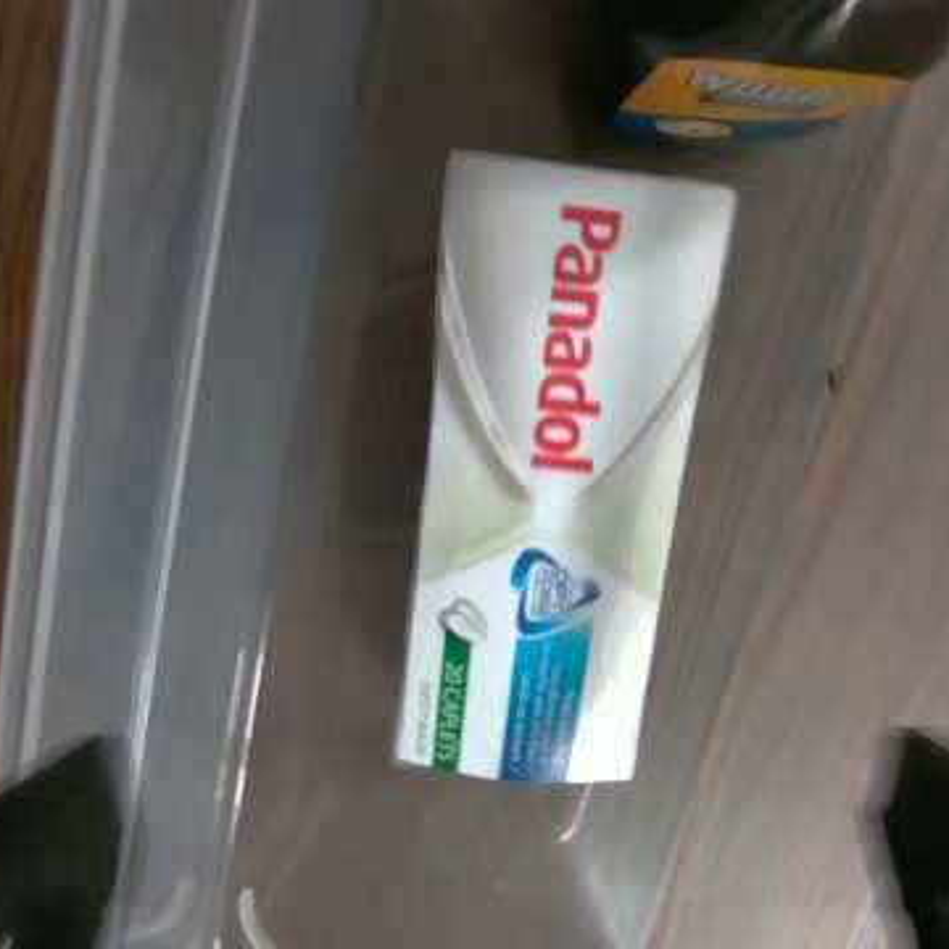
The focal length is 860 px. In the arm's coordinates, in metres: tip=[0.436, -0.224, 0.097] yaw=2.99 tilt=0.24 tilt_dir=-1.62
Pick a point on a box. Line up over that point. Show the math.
Box: at (562, 475)
Spot straight below the gripper: (517, 569)
Offset right in the image ≈ 0.008 m
Offset up in the image ≈ 0.018 m
Image right, in the arm's axes = (cos(yaw), sin(yaw)) = (cos(2.99), sin(2.99)) = (-0.989, 0.151)
Image up, in the arm's axes = (-sin(yaw), cos(yaw)) = (-0.151, -0.989)
Move = offset right * image right + offset up * image up = 0.008 * (-0.989, 0.151) + 0.018 * (-0.151, -0.989) = (-0.011, -0.017) m
New position = tip + move = (0.436, -0.224) + (-0.011, -0.017) = (0.425, -0.241) m
Length of the move = sqrt((-0.011)^2 + (-0.017)^2) = 0.02025 m
Lined up before moving (within 0.02 m)? 0.02025 >= 0.02, so no
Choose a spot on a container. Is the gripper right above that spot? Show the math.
Container: at (143, 396)
Spot straight below the gripper: (517, 569)
Offset right in the image ≈ -0.083 m
Offset up in the image ≈ 0.030 m
Image right, in the arm's axes = (cos(yaw), sin(yaw)) = (cos(2.99), sin(2.99)) = (-0.989, 0.151)
Image up, in the arm's axes = (-sin(yaw), cos(yaw)) = (-0.151, -0.989)
Move = offset right * image right + offset up * image up = -0.083 * (-0.989, 0.151) + 0.030 * (-0.151, -0.989) = (0.078, -0.042) m
New position = tip + move = (0.436, -0.224) + (0.078, -0.042) = (0.514, -0.266) m
Length of the move = sqrt(0.078^2 + (-0.042)^2) = 0.089 m
Lined up (within 0.02 m)? 0.089 >= 0.02, so no
